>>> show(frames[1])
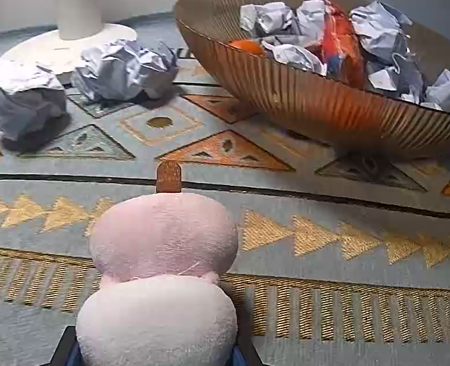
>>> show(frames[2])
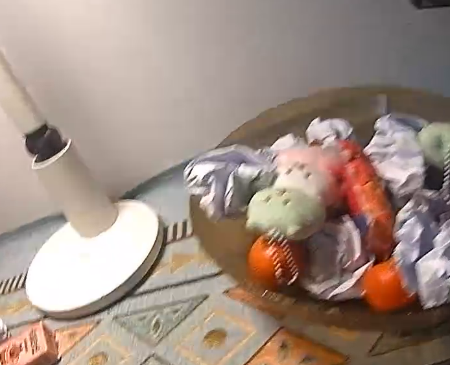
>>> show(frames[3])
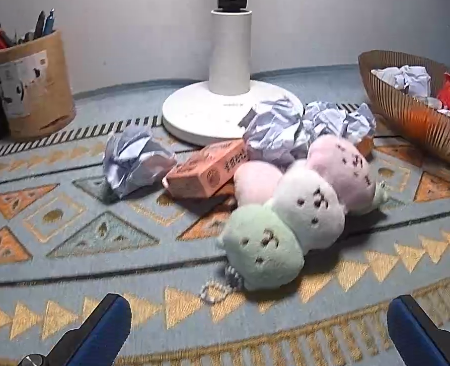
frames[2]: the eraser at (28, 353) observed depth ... 286 mm
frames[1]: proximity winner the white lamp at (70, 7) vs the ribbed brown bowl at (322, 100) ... the ribbed brown bowl
